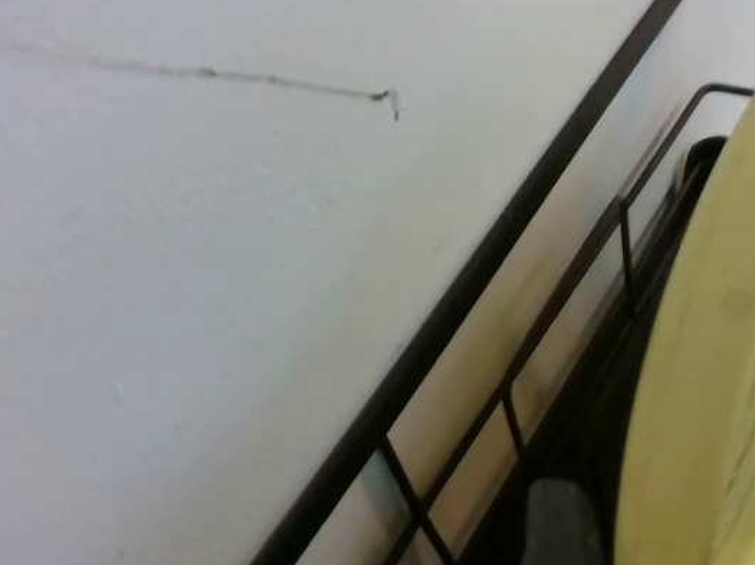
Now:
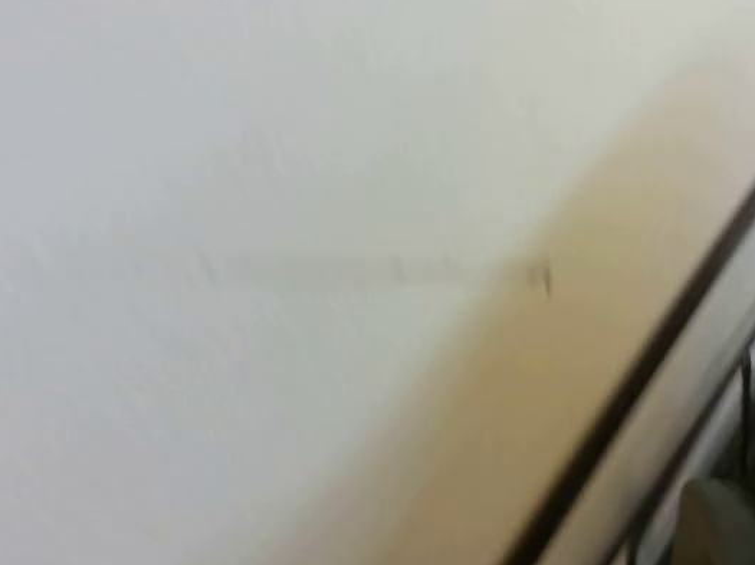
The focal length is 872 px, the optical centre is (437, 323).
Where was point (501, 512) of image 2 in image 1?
[382, 355]
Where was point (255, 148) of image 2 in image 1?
out of view
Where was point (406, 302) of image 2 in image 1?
[244, 114]
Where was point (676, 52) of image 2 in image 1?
out of view
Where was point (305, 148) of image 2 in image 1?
out of view
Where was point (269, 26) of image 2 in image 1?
out of view
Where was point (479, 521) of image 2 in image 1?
[358, 363]
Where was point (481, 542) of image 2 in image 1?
[362, 386]
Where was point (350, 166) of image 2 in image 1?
out of view
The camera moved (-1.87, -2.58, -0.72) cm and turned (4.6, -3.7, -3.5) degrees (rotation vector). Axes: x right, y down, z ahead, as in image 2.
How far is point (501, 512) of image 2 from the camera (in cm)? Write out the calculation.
Same point in image 1: (382, 355)
Lens distortion: small
Corrected for the turn = (382, 355) rotated by (-4.6, 3.7, 3.5) degrees = (434, 424)
Parallax in y = 424 - 512 = -88 px
Pixels from centre = 424 - 323 = 101 px
Depth = (focal length × move down - pixels from centre × move ahead) / parallax = (872 × (-2.58) - 101 × (-0.72)) / (-88) = (-2249.76 - (-72.72)) / (-88) = -2177.04 / (-88) = 24.7 cm
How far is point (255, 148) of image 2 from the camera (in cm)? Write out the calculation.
Same point in image 1: out of view, so can't triangulate
Depth ≈ 15.5 cm
